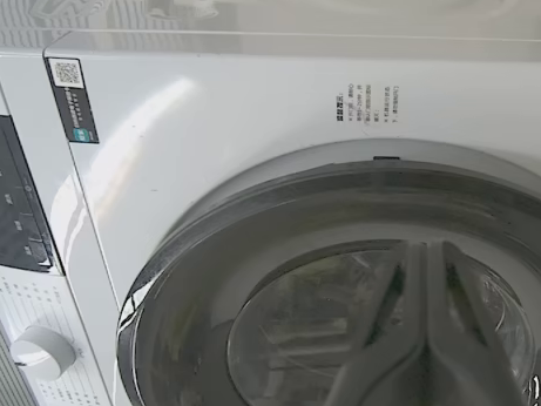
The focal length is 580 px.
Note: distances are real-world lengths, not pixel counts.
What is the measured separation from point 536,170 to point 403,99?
0.111 m

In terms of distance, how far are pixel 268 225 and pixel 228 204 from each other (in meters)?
0.030

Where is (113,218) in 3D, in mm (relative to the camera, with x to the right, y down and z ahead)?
(-115, 11, 473)

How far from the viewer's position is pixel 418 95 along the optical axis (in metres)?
0.377

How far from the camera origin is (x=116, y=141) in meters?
0.428

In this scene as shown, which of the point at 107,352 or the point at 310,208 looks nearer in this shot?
the point at 310,208

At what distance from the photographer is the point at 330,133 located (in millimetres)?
399

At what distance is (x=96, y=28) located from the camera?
428 mm

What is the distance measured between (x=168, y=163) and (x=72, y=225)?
0.333 ft

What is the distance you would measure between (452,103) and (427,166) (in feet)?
0.155

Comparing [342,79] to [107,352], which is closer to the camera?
[342,79]

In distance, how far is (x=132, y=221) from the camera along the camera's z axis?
0.472m

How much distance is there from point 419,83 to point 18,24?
0.286 metres

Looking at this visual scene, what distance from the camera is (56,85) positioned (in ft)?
1.353

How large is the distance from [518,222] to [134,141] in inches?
10.55

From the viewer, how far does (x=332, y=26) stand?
0.416 meters

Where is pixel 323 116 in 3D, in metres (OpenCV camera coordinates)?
(0.035, -0.059, 0.394)

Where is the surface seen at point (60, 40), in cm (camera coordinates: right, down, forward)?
(-13.5, -10.8, 41.2)

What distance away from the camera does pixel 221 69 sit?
0.390 m

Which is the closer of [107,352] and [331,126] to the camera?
[331,126]

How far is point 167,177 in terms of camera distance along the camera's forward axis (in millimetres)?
444
